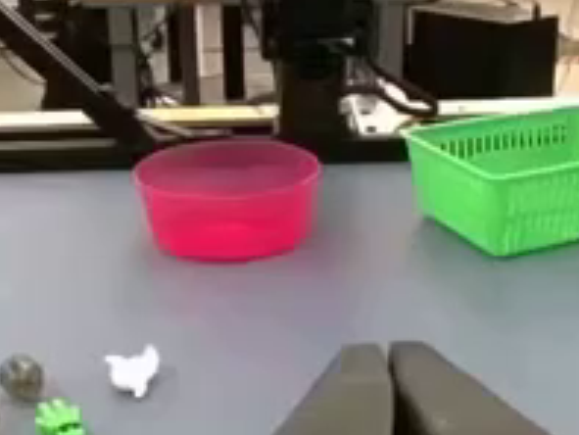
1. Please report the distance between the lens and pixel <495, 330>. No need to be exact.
about 48 centimeters
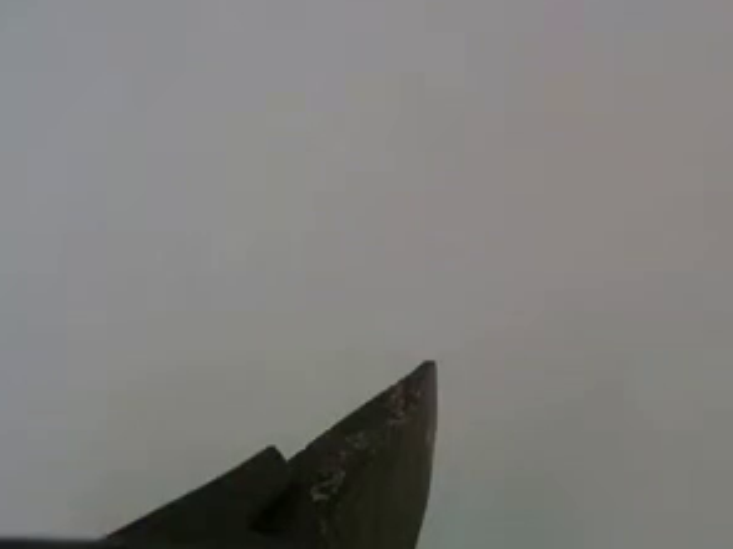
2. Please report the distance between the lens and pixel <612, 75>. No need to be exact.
about 24 centimeters
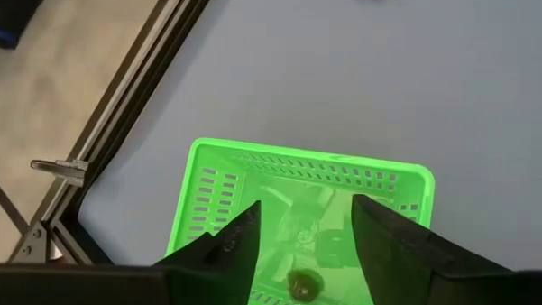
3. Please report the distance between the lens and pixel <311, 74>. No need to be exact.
about 25 centimeters
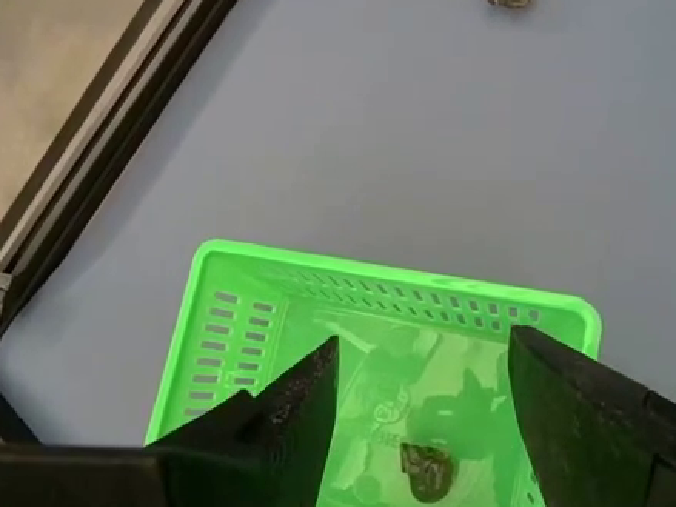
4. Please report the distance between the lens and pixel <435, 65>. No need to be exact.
about 25 centimeters
